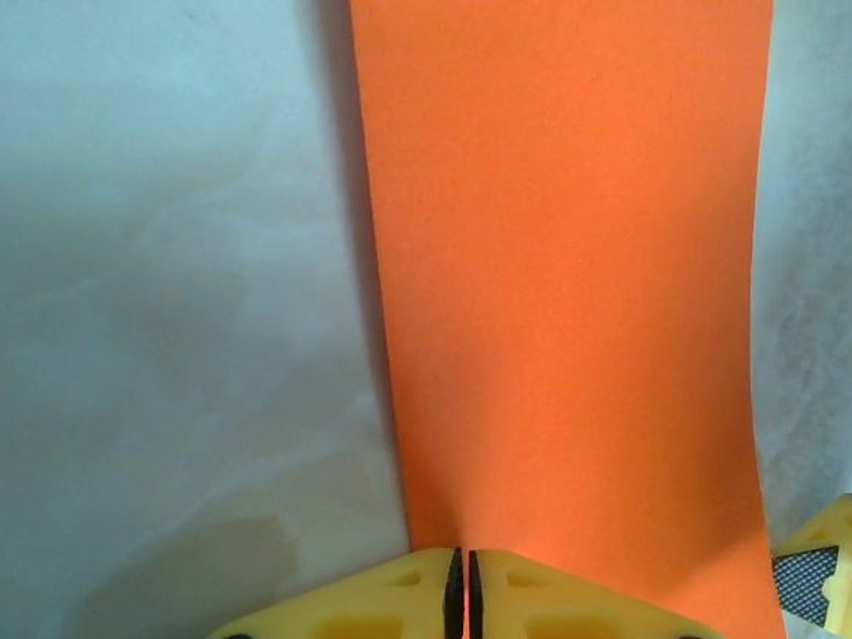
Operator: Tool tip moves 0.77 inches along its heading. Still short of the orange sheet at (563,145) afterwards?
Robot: yep
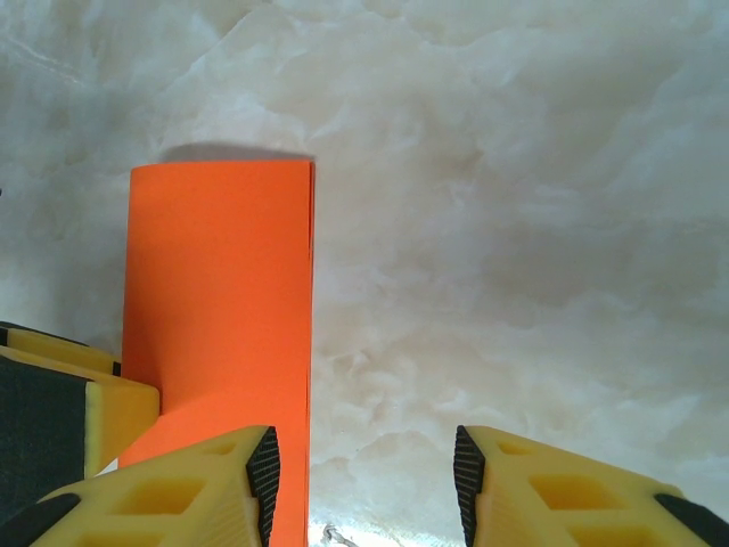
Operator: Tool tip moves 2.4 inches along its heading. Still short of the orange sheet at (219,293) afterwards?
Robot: yep
